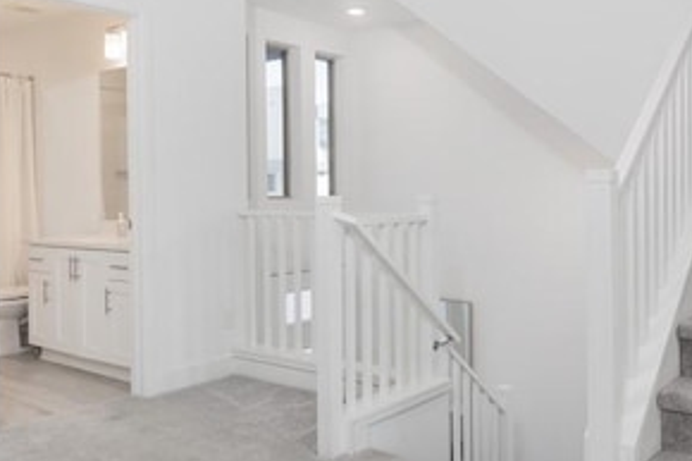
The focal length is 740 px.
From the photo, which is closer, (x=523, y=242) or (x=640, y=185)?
(x=640, y=185)

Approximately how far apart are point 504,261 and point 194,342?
88.9 inches

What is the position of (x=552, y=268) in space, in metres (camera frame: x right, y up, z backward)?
(1.42, -0.26, -5.04)

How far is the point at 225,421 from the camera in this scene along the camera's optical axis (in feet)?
12.2

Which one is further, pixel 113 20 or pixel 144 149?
pixel 113 20

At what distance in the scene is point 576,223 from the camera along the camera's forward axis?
16.1 ft

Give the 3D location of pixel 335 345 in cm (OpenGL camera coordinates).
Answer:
(-4, -49, -320)

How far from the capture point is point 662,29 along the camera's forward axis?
3796 millimetres

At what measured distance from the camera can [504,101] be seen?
5268mm

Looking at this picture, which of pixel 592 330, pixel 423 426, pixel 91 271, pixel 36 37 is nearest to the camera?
pixel 592 330

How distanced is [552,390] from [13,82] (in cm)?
468

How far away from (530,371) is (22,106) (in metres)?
4.37

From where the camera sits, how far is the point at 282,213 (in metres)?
4.46

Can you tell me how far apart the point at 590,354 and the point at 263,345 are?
2601 mm

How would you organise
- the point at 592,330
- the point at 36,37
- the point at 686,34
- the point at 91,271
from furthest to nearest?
the point at 36,37
the point at 91,271
the point at 686,34
the point at 592,330

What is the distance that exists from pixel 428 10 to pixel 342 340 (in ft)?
8.07

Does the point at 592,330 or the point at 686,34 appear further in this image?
the point at 686,34

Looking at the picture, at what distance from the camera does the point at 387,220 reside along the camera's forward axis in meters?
3.77

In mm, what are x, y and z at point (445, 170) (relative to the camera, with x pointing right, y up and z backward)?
(768, 464, -5662)

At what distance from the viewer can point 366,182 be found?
6.21 meters

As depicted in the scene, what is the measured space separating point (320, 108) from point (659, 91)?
12.7 ft

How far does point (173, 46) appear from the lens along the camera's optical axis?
14.2ft

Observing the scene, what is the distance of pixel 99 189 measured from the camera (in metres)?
5.67
